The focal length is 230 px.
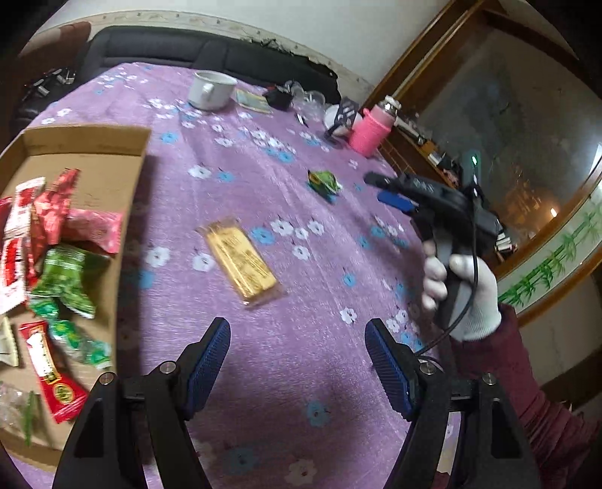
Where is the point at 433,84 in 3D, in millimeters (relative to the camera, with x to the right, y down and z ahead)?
(948, -1224, 1051)

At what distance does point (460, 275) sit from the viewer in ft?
0.64

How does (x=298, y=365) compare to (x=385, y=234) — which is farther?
(x=385, y=234)

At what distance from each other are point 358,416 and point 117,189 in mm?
309

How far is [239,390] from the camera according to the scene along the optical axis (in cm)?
13.8

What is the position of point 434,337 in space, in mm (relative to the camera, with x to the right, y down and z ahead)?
(201, 115, 284)

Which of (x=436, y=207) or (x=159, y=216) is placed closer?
(x=159, y=216)

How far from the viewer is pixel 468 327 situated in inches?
7.90

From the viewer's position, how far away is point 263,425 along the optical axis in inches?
5.08

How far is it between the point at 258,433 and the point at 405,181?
262 millimetres

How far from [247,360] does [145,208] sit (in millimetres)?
161

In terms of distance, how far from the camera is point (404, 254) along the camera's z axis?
36.7 cm

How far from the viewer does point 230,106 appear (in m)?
0.37

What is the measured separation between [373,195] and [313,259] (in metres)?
0.26

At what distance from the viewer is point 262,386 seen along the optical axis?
0.15 meters

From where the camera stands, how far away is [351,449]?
0.14 metres

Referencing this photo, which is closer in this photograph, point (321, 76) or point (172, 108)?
point (172, 108)

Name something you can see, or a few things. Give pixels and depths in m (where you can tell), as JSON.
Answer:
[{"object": "yellow snack bar", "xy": [243, 260], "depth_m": 0.195}, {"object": "dark sofa", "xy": [211, 53]}, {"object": "cardboard box", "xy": [94, 149]}]
